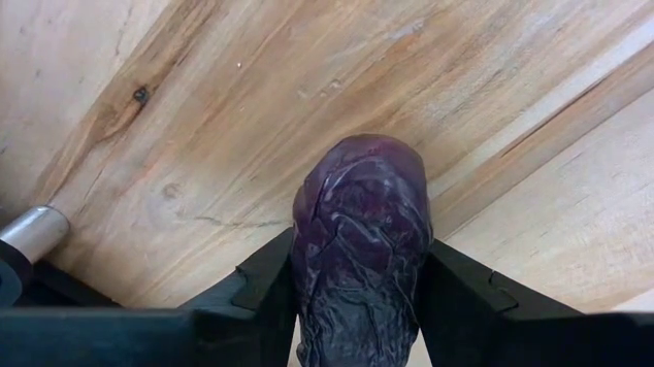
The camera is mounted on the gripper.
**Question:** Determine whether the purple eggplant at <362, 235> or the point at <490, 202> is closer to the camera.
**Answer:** purple eggplant at <362, 235>

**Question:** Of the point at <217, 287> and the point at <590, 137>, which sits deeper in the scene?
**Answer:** point at <590, 137>

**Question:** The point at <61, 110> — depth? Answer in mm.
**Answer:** 92

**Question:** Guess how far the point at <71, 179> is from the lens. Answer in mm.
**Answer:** 102

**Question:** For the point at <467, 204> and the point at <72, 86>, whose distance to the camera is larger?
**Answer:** point at <467, 204>

